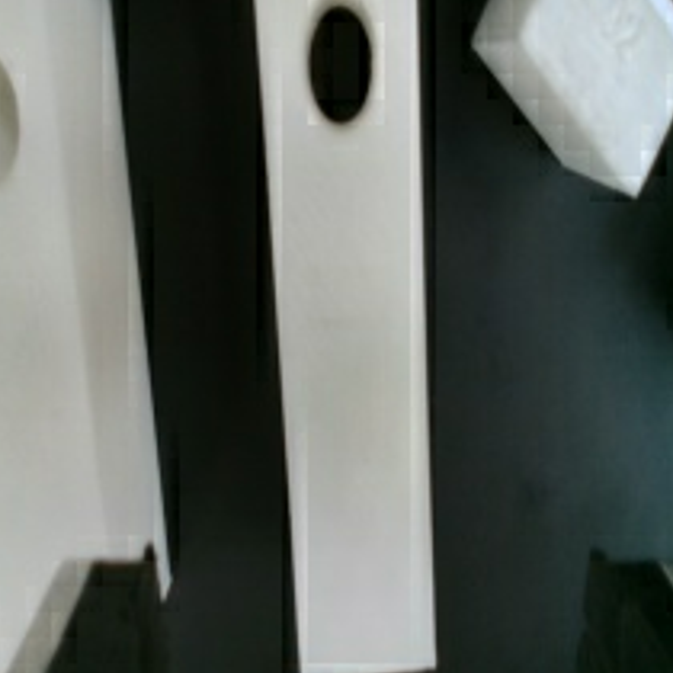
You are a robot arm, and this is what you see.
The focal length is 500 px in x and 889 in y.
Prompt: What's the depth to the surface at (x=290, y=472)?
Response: 4in

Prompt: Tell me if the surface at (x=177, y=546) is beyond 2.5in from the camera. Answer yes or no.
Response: yes

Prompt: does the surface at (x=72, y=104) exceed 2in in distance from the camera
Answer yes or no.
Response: yes

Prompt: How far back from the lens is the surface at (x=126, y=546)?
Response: 5in

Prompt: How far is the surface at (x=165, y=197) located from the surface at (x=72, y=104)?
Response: 1in

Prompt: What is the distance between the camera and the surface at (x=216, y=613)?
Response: 6in

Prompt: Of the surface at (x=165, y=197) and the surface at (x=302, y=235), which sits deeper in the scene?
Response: the surface at (x=165, y=197)

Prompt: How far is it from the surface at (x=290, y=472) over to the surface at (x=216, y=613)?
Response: 2in

